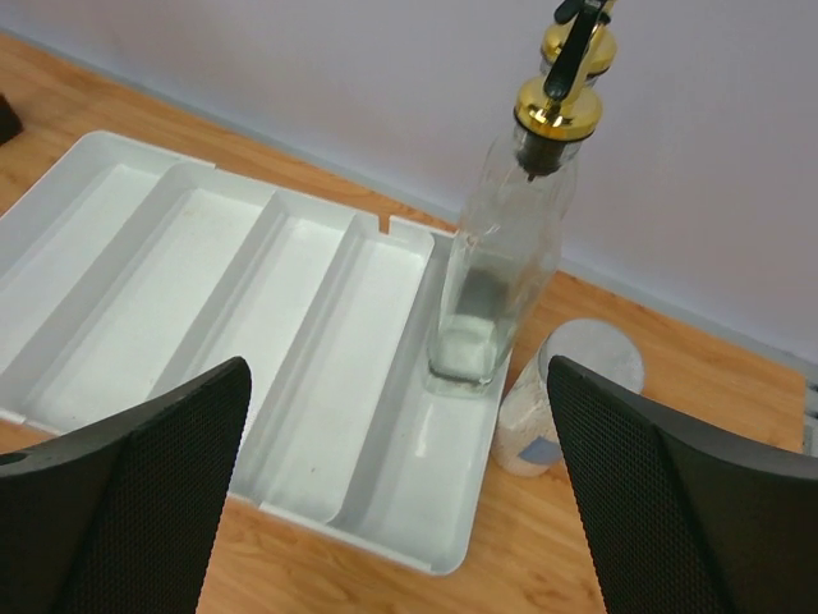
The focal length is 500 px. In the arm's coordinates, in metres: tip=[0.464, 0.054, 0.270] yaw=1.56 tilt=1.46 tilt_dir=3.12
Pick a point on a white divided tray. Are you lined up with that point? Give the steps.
White divided tray: pixel (155, 265)
Going straight down, the gripper lands at: (368, 526)
Offset right in the picture ~ -0.203 m
Offset up in the picture ~ 0.215 m
Picture right, in the arm's axes = (cos(yaw), sin(yaw)) = (cos(1.56), sin(1.56)) = (0.011, 1.000)
Picture up, in the arm's axes = (-sin(yaw), cos(yaw)) = (-1.000, 0.011)
Move = offset right * picture right + offset up * picture up = -0.203 * (0.011, 1.000) + 0.215 * (-1.000, 0.011) = (-0.217, -0.201) m
Target = tip + move = (0.464, 0.054) + (-0.217, -0.201) = (0.247, -0.147) m
Distance to move = sqrt((-0.217)**2 + (-0.201)**2) = 0.296 m
Lined up (within 0.02 m)? 0.296 >= 0.02, so no
